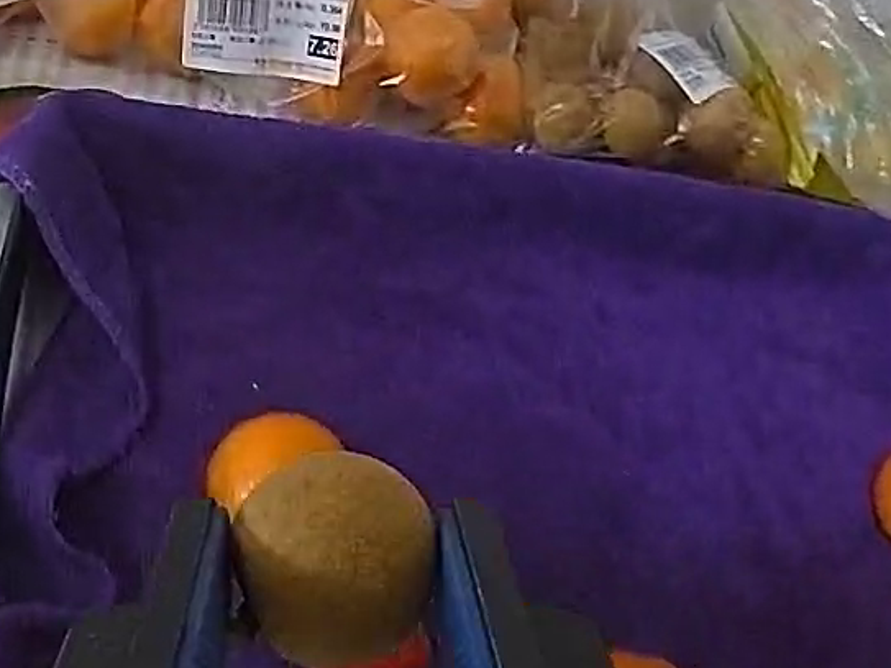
1. Ignore everything else; how wide is the brown kiwi at pixel 332,535? Use a full sentence.
From the image, the width of the brown kiwi at pixel 332,535 is estimated at 1 inch.
2. Farther one, the brown kiwi at pixel 332,535 or the purple towel? Use a full sentence.
Comparing the brown kiwi at pixel 332,535 with the purple towel, the object at greater depth is the purple towel.
